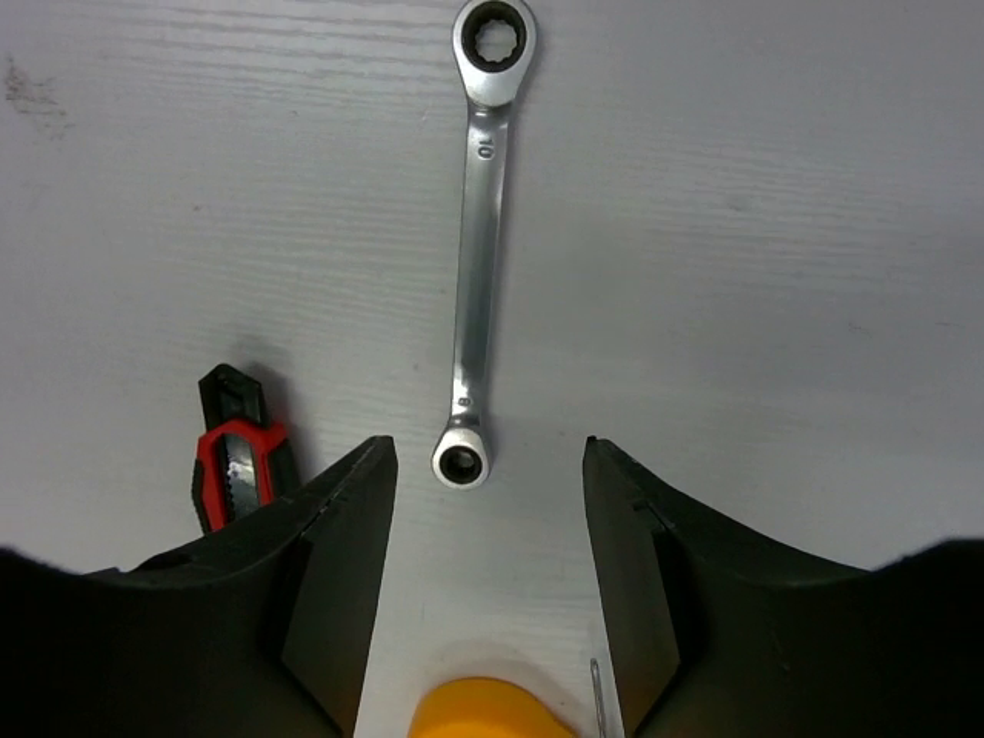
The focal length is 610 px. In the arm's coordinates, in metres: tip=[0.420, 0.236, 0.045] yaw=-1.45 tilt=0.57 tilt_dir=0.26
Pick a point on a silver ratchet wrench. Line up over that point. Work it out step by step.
Silver ratchet wrench: at (482, 239)
Where the gripper would land: (499, 398)
Error right in the image: about -0.004 m
Error up in the image: about 0.048 m
Image right, in the arm's axes = (cos(yaw), sin(yaw)) = (cos(-1.45), sin(-1.45)) = (0.121, -0.993)
Image up, in the arm's axes = (-sin(yaw), cos(yaw)) = (0.993, 0.121)
Move = error right * image right + error up * image up = -0.004 * (0.121, -0.993) + 0.048 * (0.993, 0.121) = (0.047, 0.010) m
Goal = tip + move = (0.420, 0.236) + (0.047, 0.010) = (0.467, 0.246) m
Distance to move = sqrt(0.047^2 + 0.010^2) = 0.048 m
Lined up before the move (within 0.02 m)? 0.048 >= 0.02, so no
